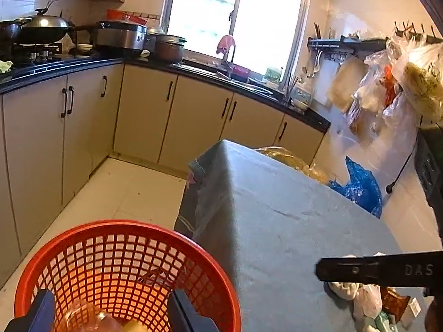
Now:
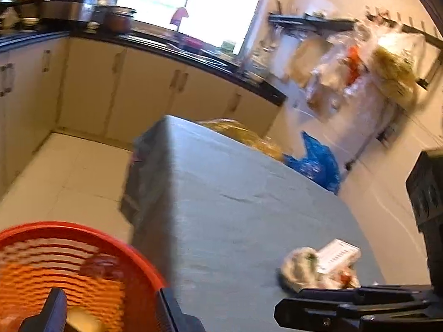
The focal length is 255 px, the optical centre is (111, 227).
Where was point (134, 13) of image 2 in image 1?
[184, 41]
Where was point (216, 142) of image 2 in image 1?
[267, 165]
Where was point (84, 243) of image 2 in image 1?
[157, 241]
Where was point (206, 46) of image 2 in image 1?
[253, 74]
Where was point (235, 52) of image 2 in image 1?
[279, 79]
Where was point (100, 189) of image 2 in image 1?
[153, 214]
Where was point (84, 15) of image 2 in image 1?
[137, 43]
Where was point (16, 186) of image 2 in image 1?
[71, 206]
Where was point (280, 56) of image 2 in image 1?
[322, 82]
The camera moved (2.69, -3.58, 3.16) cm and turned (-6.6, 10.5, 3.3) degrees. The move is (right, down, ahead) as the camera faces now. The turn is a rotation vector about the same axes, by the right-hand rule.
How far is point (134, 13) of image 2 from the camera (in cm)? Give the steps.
Match in image 1: (184, 41)
Lens distortion: too large to triangulate
Estimated depth ≈ 134.0 cm
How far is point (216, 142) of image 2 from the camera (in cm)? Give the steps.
Match in image 1: (267, 165)
Lens distortion: too large to triangulate
Estimated depth ≈ 52.6 cm
